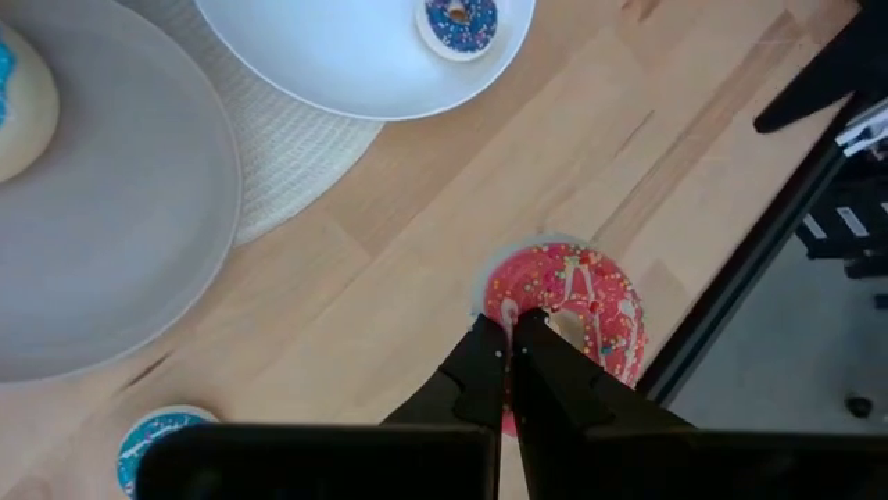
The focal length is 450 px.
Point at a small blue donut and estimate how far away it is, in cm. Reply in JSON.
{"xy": [466, 36], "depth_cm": 25.8}
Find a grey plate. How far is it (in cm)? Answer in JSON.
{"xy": [121, 207], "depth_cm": 22.7}
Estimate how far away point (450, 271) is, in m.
0.276
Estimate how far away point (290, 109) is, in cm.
25.2
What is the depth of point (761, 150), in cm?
34.7
